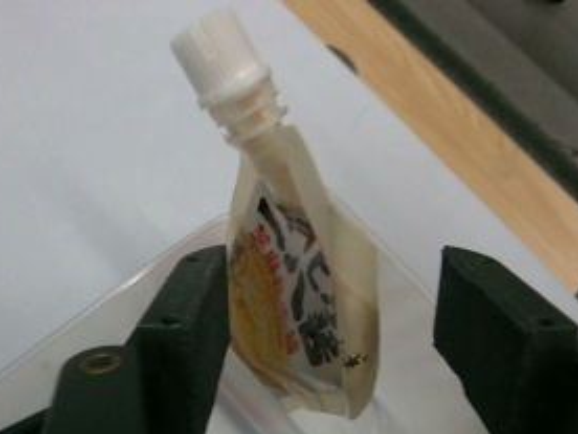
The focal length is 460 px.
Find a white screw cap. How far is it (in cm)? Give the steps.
Pixel: (212, 49)
Edges: (186, 74), (250, 42)
Span in the image = sqrt((250 - 186)^2 + (74 - 42)^2) = 72 px
Physical span: about 1.6 cm
Distance from the camera = focal length * physical span / span in the image = 460 * 1.6 / 72 = 10.2 cm
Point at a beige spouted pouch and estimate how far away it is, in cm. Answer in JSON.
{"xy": [302, 281], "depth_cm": 13.7}
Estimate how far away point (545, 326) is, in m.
0.07
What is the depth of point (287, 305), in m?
0.15
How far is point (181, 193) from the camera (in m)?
0.26
